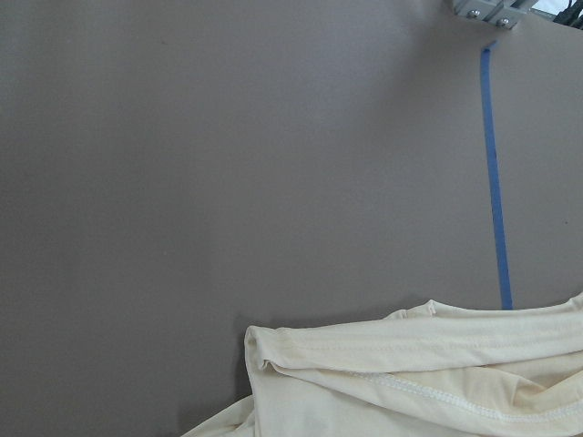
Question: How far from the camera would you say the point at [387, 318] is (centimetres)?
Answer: 30.3 cm.

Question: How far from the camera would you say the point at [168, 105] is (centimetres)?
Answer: 29.5 cm.

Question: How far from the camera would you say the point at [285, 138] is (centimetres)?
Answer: 31.4 cm.

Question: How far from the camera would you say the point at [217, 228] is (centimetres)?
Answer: 28.4 cm.

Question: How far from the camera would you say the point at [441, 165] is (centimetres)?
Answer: 34.8 cm.

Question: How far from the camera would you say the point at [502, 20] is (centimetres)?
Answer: 39.4 cm.

